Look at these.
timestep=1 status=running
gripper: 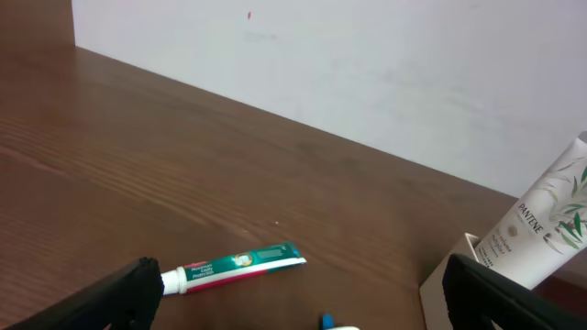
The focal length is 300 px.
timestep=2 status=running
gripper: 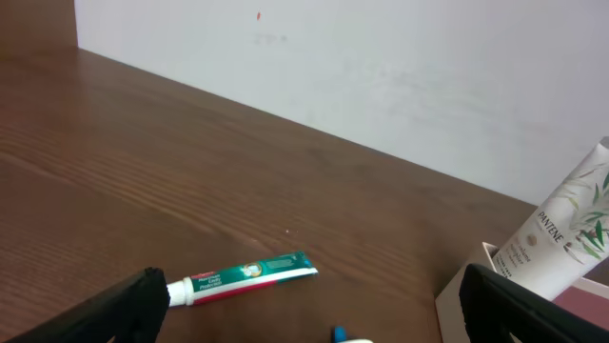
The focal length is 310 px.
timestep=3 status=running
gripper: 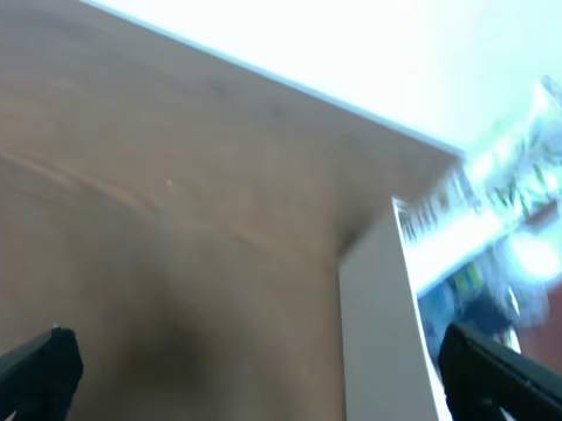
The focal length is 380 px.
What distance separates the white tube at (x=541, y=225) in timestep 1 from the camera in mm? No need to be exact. 218 mm or so.
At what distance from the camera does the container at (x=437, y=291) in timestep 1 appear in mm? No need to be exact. I'd say 87 mm.
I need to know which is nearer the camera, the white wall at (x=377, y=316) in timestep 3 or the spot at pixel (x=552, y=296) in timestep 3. The white wall at (x=377, y=316) in timestep 3, by the look of it.
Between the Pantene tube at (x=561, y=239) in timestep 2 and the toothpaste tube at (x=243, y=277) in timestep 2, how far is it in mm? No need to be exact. It comes to 245 mm.
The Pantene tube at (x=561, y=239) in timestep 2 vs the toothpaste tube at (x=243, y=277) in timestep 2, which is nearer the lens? The Pantene tube is closest.
